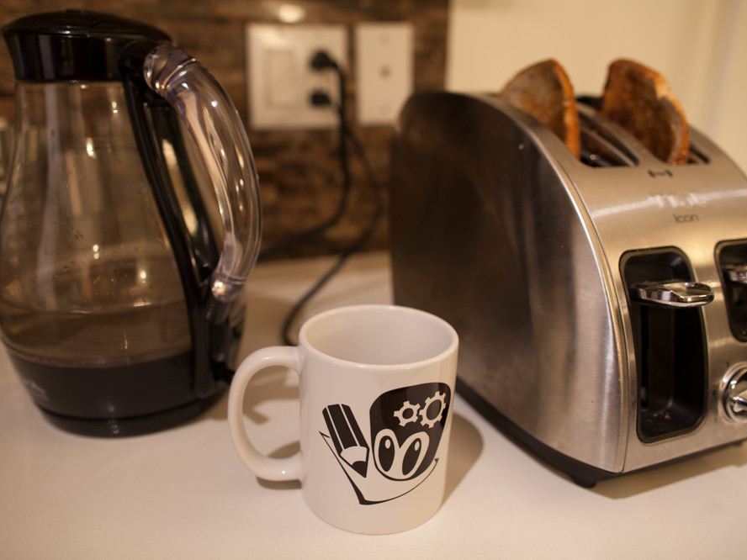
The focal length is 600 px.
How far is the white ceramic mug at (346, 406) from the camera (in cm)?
34.8
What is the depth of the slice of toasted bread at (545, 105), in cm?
45.8
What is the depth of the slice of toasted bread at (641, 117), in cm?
46.5
